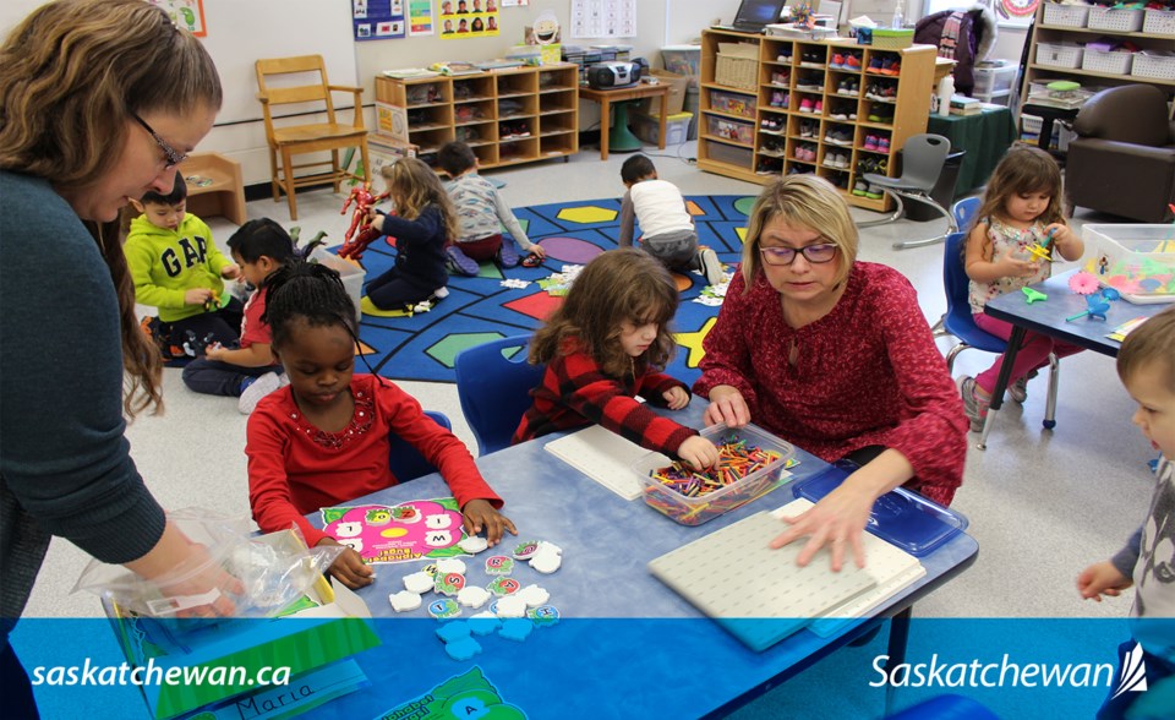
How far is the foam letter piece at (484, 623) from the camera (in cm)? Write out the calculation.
Endpoints: (469, 628), (499, 618)
Physical size: about 4.5 cm
Apparent size = sqrt((499 - 469)^2 + (628 - 618)^2) = 32 px
Focal length: about 900 px
Depth = focal length * physical size / apparent size = 900 * 4.5 / 32 = 126.6 cm
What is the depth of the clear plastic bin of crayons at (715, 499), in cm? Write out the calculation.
Endpoints: (648, 506), (788, 442)
Physical size: about 27.0 cm
Apparent size = sqrt((788 - 648)^2 + (506 - 442)^2) = 154 px
Depth = focal length * physical size / apparent size = 900 * 27.0 / 154 = 157.8 cm
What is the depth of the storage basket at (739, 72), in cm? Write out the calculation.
Endpoints: (715, 70), (757, 75)
Physical size: about 32.0 cm
Apparent size = sqrt((757 - 715)^2 + (75 - 70)^2) = 42 px
Depth = focal length * physical size / apparent size = 900 * 32.0 / 42 = 685.7 cm
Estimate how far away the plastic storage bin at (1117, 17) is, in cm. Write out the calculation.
Endpoints: (1086, 17), (1141, 22)
Physical size: about 37.9 cm
Apparent size = sqrt((1141 - 1086)^2 + (22 - 17)^2) = 55 px
Depth = focal length * physical size / apparent size = 900 * 37.9 / 55 = 620.2 cm
